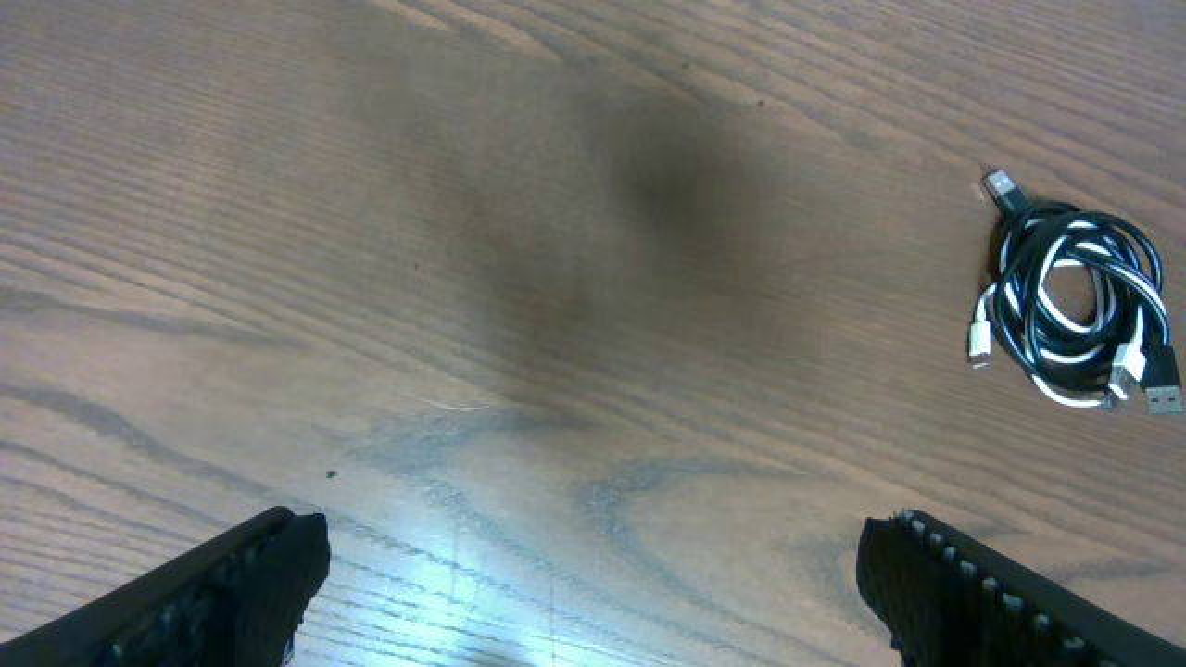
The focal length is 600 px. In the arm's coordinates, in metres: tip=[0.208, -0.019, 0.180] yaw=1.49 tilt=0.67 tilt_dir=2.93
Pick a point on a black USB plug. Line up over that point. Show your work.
Black USB plug: pixel (1159, 380)
Going straight down, the gripper lands at: (551, 488)
Gap right in the image ≈ 0.291 m
Gap up in the image ≈ 0.053 m
Image right, in the arm's axes = (cos(yaw), sin(yaw)) = (cos(1.49), sin(1.49)) = (0.081, 0.997)
Image up, in the arm's axes = (-sin(yaw), cos(yaw)) = (-0.997, 0.081)
Move = gap right × image right + gap up × image up = 0.291 × (0.081, 0.997) + 0.053 × (-0.997, 0.081) = (-0.029, 0.294) m
New position = tip + move = (0.208, -0.019) + (-0.029, 0.294) = (0.179, 0.275) m
Distance to move = √((-0.029)² + 0.294²) = 0.295 m
Lined up to begin with (within 0.02 m)? 0.295 ≥ 0.02, so no
